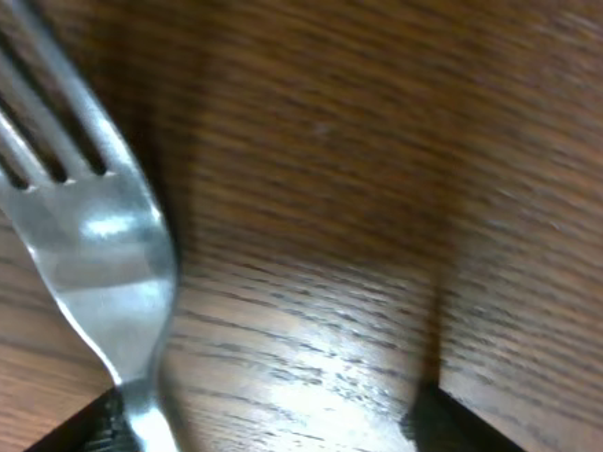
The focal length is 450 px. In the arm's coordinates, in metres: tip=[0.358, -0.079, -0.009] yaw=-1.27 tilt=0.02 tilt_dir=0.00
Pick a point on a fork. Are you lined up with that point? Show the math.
Fork: at (85, 213)
Spot straight below the gripper: (271, 402)
Offset right in the image ≈ -0.033 m
Offset up in the image ≈ 0.044 m
Image right, in the arm's axes = (cos(yaw), sin(yaw)) = (cos(-1.27), sin(-1.27)) = (0.296, -0.955)
Image up, in the arm's axes = (-sin(yaw), cos(yaw)) = (0.955, 0.296)
Move = offset right * image right + offset up * image up = -0.033 * (0.296, -0.955) + 0.044 * (0.955, 0.296) = (0.032, 0.045) m
Goal = tip + move = (0.358, -0.079) + (0.032, 0.045) = (0.390, -0.034) m
Length of the move = sqrt(0.032^2 + 0.045^2) = 0.055 m
Lined up (within 0.02 m)? 0.055 >= 0.02, so no
